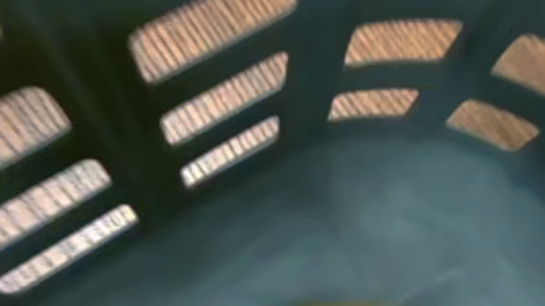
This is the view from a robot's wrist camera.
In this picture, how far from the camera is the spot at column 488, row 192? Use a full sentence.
The camera sees the spot at column 488, row 192 at a depth of 5.7 in.
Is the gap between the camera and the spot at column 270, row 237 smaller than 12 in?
Yes
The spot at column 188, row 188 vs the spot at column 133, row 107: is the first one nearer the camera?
No
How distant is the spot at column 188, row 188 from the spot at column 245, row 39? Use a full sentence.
The spot at column 245, row 39 and the spot at column 188, row 188 sit about 1.7 in from each other.
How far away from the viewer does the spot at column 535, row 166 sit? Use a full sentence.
In this image, the depth of the spot at column 535, row 166 is roughly 5.3 in.
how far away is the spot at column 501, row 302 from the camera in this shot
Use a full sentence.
In camera coordinates, the spot at column 501, row 302 has a depth of 5.7 in.
